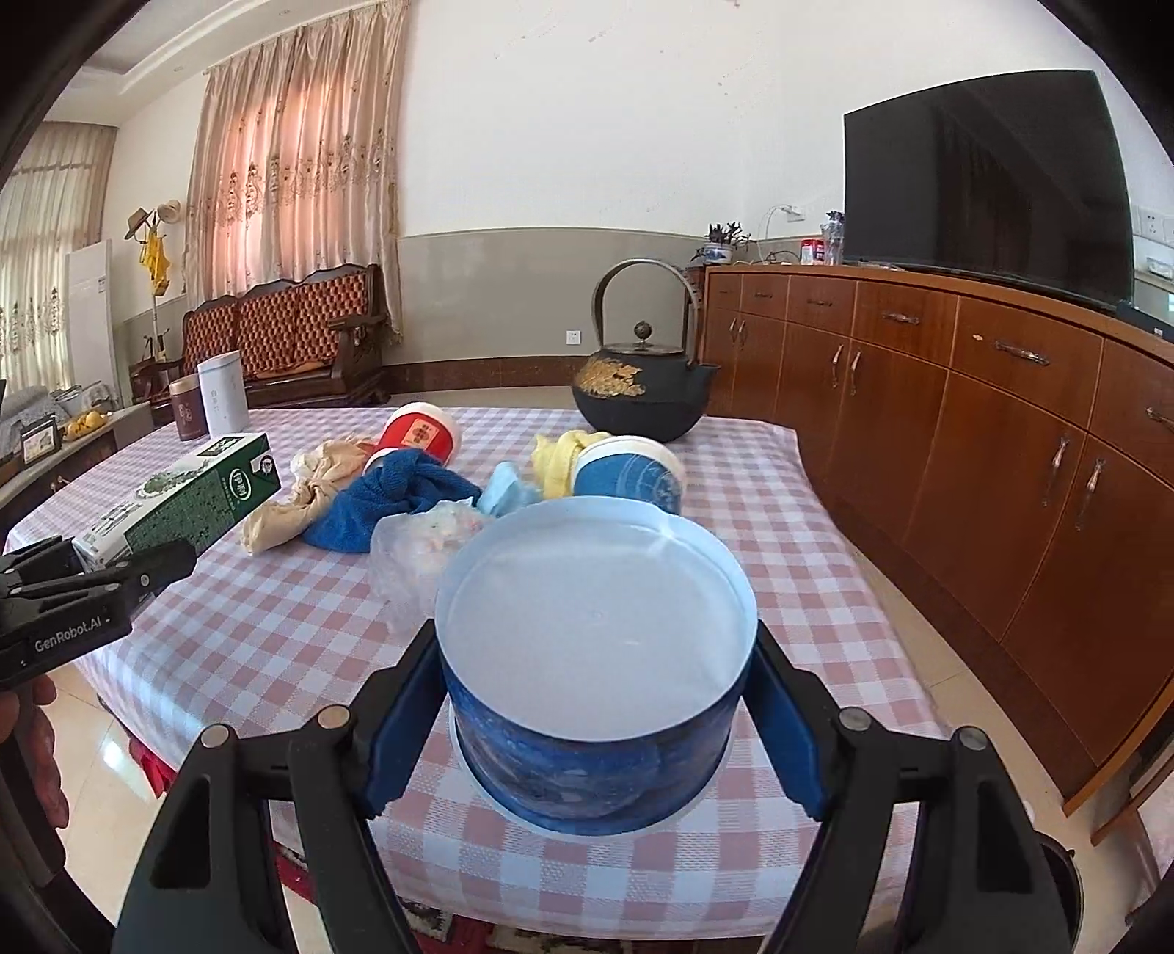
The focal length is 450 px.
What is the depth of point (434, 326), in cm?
241.4
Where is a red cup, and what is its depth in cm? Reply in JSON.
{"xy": [422, 425], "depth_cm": 34.0}
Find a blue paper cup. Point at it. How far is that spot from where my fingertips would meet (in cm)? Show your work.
Where the fingertips would meet: at (596, 629), depth ~ 12.9 cm
Blue paper cup: at (637, 468), depth ~ 24.7 cm
Forward = object depth - fingertip depth = 24.7 - 12.9 = 11.8 cm
Right of the fingertips ~ 2.4 cm
Down from the fingertips ~ -5.7 cm
Distance = sqrt(forward**2 + right**2 + down**2) = sqrt(11.8**2 + 2.4**2 + (-5.7)**2) = 13.3 cm
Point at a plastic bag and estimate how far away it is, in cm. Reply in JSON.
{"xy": [413, 548], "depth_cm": 20.5}
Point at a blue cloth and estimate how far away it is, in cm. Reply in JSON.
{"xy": [409, 481], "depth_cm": 27.2}
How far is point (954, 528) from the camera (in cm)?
74.3
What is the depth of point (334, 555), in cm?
27.0
